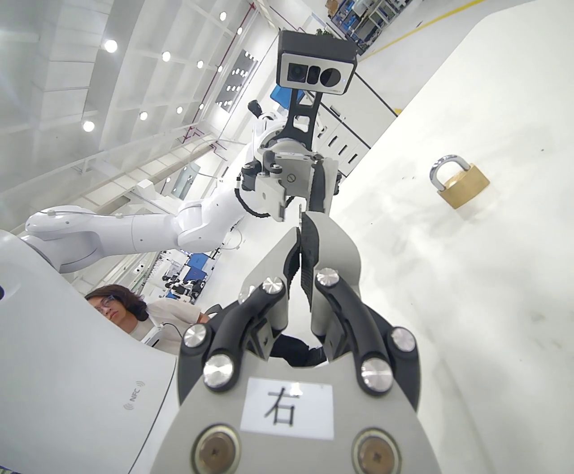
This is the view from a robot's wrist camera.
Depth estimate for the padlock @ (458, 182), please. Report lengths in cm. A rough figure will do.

~22 centimeters.

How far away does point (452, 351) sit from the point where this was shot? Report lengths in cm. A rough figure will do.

~17 centimeters.

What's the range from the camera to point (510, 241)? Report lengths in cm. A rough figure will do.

~17 centimeters.

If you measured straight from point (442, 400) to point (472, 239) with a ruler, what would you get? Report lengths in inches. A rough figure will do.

~6 inches.

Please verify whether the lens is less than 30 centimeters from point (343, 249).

Yes.

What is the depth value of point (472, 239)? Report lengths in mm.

~204 millimeters.

